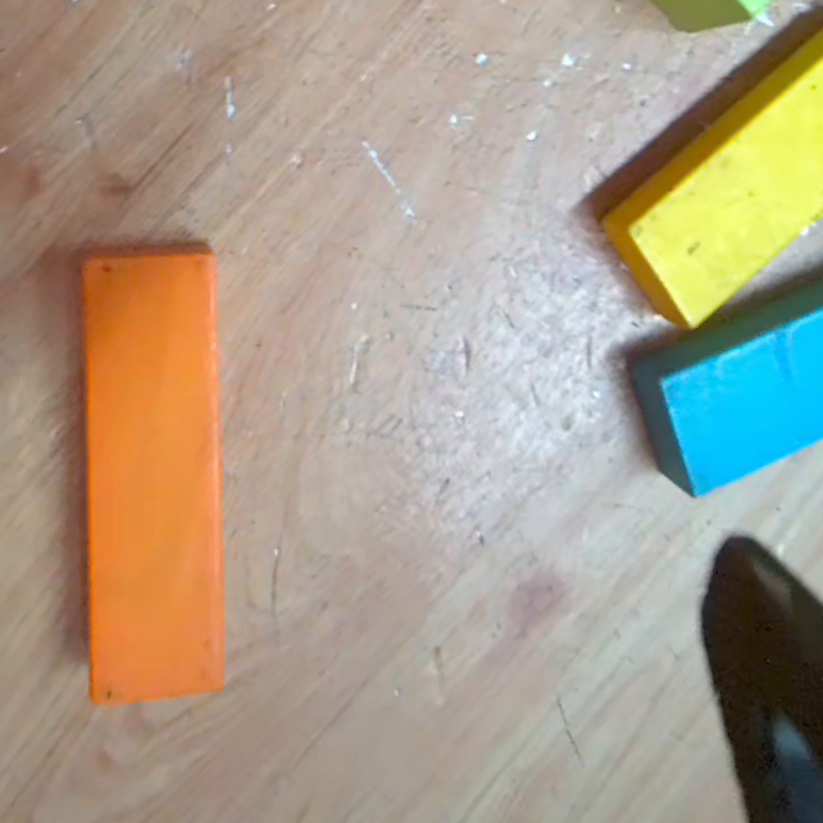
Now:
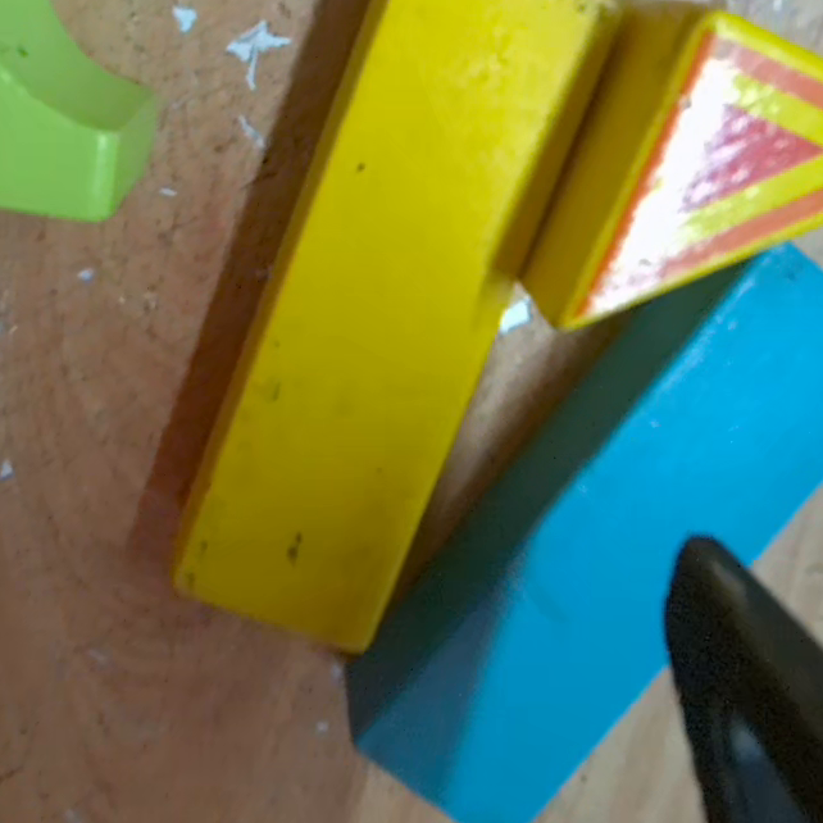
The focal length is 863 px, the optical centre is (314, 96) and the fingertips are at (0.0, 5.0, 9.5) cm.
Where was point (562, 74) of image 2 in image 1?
out of view
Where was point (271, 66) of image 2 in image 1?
[759, 30]
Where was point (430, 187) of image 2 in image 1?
out of view
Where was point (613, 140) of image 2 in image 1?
out of view
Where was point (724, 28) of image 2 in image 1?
out of view
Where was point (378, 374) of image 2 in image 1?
[772, 189]
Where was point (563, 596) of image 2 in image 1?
[792, 365]
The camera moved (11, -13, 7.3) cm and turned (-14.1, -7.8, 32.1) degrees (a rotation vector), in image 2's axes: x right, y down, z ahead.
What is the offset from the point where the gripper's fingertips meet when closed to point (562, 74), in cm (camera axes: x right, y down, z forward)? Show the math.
Match in image 1: out of view, so can't triangulate
Depth ~ 10.9 cm
Right of the camera = (x - centre x) * depth / focal length = (562 - 314) * 10.9 / 863 = 3.1 cm
Down from the camera = (y - centre y) * depth / focal length = (74 - 96) * 10.9 / 863 = -0.3 cm
Offset = (right, down, depth) - fingertips = (3.1, -0.3, 10.9) - (0.0, 5.0, 9.5) = (3.1, -5.3, 1.4) cm
Between the fingers? no
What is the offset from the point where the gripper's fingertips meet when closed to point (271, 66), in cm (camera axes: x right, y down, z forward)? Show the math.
Match in image 1: (759, 30)
Lens distortion: small
Corrected for the turn = (759, 30) rotated by (14.1, 7.8, -32.1) degrees = (775, -507)
Parallax in y = -507 - 66 = -573 px
Pixels from centre = -507 - 96 = -603 px
Depth = (focal length * move down - pixels from centre * move ahead) / parallax = (863 * (-13) - (-603) * 7.3) / (-573) = (-11219 - (-4401.9)) / (-573) = -6817.1 / (-573) = 11.9 cm
Right of the camera = (x - centre x) * depth / focal length = (271 - 314) * 11.9 / 863 = -0.6 cm
Down from the camera = (y - centre y) * depth / focal length = (66 - 96) * 11.9 / 863 = -0.4 cm
Offset = (right, down, depth) - fingertips = (-0.6, -0.4, 11.9) - (0.0, 5.0, 9.5) = (-0.6, -5.4, 2.4) cm
Between the fingers? no
